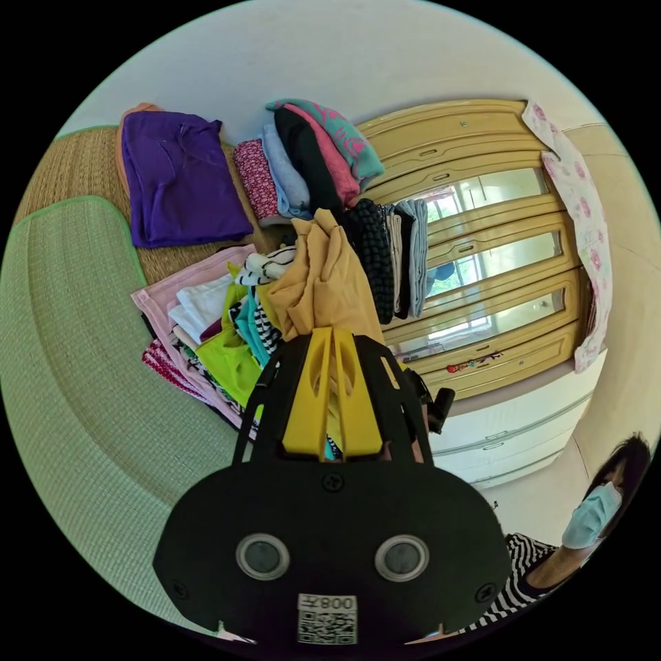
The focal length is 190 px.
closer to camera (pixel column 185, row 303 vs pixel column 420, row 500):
pixel column 420, row 500
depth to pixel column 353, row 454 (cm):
6.2
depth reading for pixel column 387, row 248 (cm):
68.8
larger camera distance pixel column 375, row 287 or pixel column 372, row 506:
pixel column 375, row 287
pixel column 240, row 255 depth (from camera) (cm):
46.8
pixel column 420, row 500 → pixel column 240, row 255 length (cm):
57.8
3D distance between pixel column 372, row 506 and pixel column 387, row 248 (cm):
78.3
